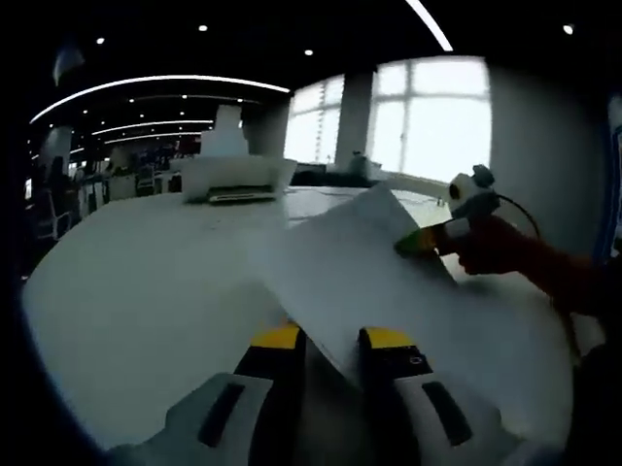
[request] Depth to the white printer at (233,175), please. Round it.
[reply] Approx. 0.6 metres.
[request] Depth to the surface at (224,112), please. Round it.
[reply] Approx. 4.4 metres.
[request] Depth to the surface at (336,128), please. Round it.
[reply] Approx. 3.3 metres.
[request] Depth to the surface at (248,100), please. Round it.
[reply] Approx. 4.4 metres.
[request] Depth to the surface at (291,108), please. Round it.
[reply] Approx. 4.2 metres.
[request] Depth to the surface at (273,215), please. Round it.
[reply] Approx. 0.5 metres.
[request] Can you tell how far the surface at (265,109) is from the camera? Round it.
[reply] Approx. 5.0 metres.
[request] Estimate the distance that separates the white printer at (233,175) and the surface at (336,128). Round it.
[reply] Approx. 3.1 metres.
